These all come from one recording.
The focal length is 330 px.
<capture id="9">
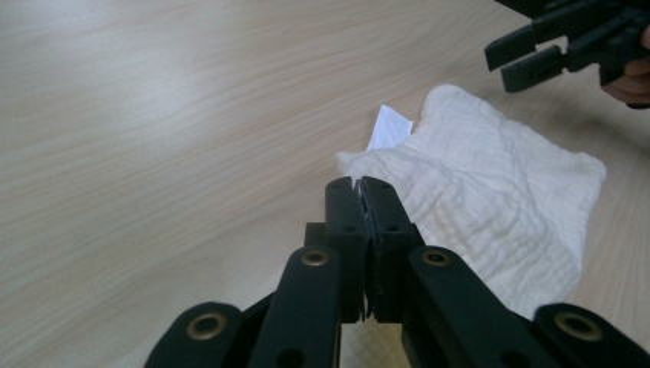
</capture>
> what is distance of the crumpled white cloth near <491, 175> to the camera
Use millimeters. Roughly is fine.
The crumpled white cloth near <491, 175> is at a depth of 229mm.
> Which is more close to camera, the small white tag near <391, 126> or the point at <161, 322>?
For the small white tag near <391, 126> versus the point at <161, 322>, closer to the camera is the point at <161, 322>.
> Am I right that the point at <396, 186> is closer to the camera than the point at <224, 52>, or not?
yes
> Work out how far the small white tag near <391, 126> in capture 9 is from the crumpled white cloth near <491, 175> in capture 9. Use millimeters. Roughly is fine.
The distance from the small white tag near <391, 126> in capture 9 to the crumpled white cloth near <491, 175> in capture 9 is 79mm.
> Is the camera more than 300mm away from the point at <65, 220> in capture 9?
no
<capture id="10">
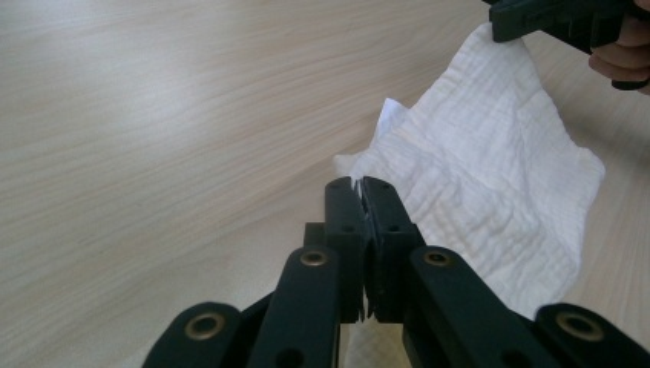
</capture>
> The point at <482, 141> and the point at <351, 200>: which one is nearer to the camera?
For the point at <482, 141> versus the point at <351, 200>, closer to the camera is the point at <351, 200>.
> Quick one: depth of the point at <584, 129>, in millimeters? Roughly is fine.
Measured from the camera, the point at <584, 129> is 330mm away.
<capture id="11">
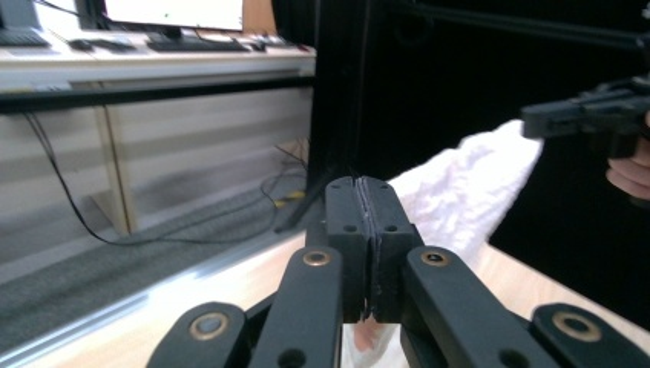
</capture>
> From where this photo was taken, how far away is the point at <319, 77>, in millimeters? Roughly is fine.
The point at <319, 77> is at a depth of 1357mm.
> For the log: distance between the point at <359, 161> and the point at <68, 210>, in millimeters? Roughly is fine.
From the point at <359, 161> to the point at <68, 210> it is 1340mm.
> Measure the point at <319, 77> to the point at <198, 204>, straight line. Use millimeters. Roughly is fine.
As the crow flies, the point at <319, 77> to the point at <198, 204> is 894mm.
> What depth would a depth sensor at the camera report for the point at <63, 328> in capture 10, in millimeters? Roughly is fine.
The distance from the camera to the point at <63, 328> in capture 10 comes out to 136mm.
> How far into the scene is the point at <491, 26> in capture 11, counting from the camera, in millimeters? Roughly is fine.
By my estimate, the point at <491, 26> in capture 11 is 1003mm from the camera.
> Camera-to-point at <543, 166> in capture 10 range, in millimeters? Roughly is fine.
The scene depth at the point at <543, 166> in capture 10 is 253mm.
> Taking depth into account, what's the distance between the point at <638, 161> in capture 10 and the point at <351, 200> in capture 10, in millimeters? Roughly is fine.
The direct distance between the point at <638, 161> in capture 10 and the point at <351, 200> in capture 10 works out to 358mm.
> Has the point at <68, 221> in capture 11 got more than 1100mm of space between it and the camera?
yes
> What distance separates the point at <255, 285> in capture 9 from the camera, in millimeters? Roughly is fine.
Measured from the camera, the point at <255, 285> in capture 9 is 162mm away.
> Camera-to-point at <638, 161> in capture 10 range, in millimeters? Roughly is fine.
The camera is separated from the point at <638, 161> in capture 10 by 310mm.
